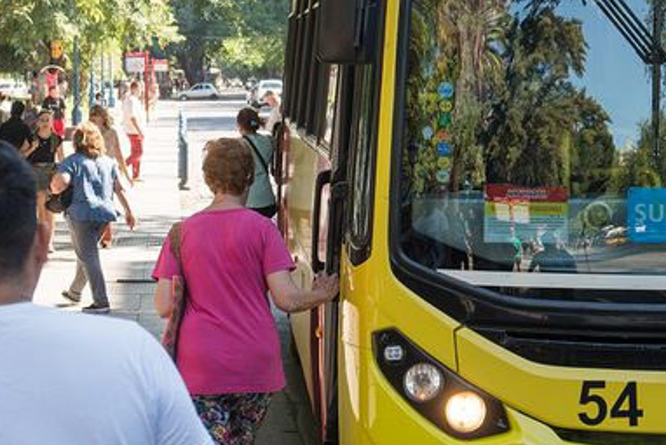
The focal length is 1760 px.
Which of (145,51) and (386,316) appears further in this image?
(145,51)

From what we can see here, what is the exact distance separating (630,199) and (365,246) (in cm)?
93

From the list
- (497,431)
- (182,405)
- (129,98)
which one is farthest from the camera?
(129,98)

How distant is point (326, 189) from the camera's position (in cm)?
759

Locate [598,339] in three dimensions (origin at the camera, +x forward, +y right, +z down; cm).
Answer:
(586, 88, 39)

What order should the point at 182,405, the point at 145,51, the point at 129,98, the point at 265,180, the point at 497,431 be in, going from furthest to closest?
1. the point at 145,51
2. the point at 129,98
3. the point at 265,180
4. the point at 497,431
5. the point at 182,405

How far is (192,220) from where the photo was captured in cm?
644

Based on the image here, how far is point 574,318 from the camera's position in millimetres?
5843

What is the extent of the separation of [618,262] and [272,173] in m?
9.51

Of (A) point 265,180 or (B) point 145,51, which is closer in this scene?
(A) point 265,180

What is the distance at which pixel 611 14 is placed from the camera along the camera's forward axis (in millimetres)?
5965

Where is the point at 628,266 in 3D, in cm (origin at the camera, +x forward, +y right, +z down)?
(591, 99, 15)

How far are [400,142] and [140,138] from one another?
941 inches

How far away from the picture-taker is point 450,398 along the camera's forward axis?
5868 millimetres

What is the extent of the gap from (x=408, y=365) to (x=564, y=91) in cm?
107

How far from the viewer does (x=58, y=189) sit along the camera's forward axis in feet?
44.0

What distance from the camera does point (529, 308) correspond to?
19.2 ft

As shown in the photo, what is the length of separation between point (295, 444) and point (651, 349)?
4.08 m

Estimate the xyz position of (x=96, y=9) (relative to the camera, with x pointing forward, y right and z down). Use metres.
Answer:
(26.19, -3.49, -3.15)

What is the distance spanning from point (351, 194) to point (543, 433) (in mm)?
1155

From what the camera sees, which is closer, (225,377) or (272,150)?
(225,377)

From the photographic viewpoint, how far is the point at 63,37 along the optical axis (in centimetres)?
3763

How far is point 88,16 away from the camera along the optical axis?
29.9m
